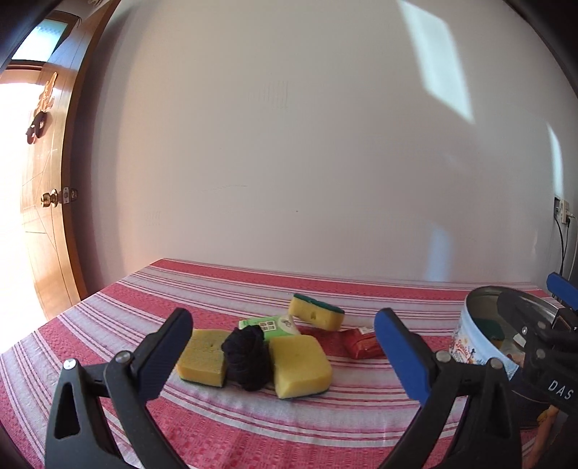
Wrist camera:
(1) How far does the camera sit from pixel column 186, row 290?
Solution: 36.6 cm.
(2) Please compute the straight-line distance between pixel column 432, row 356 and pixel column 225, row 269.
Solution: 45.0 cm.
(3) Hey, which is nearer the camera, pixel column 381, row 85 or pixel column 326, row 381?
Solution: Pixel column 326, row 381.
